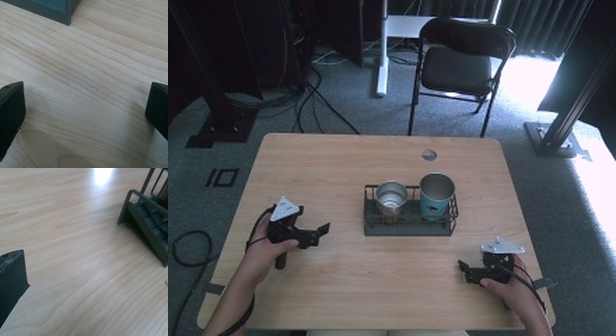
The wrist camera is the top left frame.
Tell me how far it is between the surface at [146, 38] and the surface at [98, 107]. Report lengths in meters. 0.077 meters
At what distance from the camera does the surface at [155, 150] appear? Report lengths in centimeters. 9.4 centimeters
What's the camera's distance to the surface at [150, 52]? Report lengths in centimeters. 12.9 centimeters
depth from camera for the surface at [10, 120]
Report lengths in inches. 2.7 inches
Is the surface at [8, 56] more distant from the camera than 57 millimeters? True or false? True
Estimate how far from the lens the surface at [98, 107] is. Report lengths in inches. 4.1 inches
